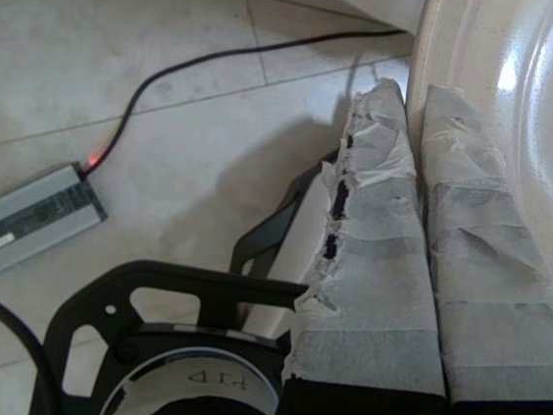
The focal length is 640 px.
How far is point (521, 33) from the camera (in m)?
0.15
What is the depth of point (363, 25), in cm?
109.6
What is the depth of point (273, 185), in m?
1.08
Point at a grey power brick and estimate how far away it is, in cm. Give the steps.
Location: (46, 212)
Opposite edges: (6, 194), (35, 254)
Size in pixels = √((35 − 6)² + (254 − 194)²) = 67 px
Real size ≈ 10.1 cm
Distance from the camera = focal length × real size ÷ size in pixels = 640 × 10.1 ÷ 67 = 96.5 cm
